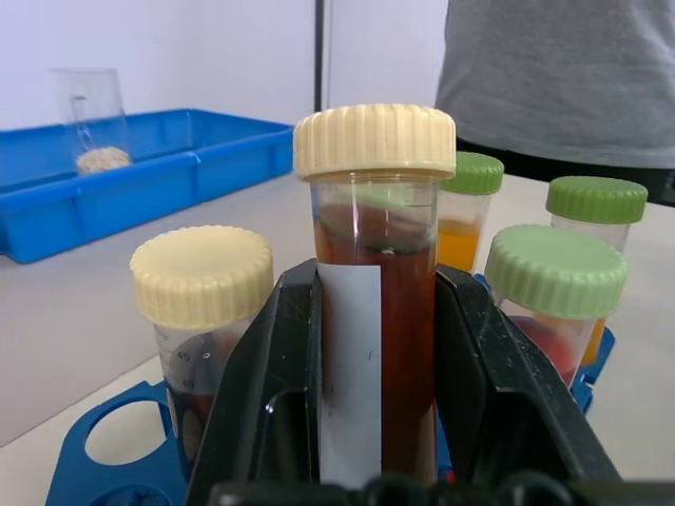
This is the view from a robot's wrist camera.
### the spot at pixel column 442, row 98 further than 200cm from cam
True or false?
False.

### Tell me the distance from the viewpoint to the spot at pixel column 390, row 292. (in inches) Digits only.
3

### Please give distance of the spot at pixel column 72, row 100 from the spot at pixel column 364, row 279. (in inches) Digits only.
19

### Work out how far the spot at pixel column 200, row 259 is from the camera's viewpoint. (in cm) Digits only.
10

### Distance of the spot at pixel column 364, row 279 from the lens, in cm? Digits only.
8

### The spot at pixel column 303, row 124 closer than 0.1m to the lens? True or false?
True.

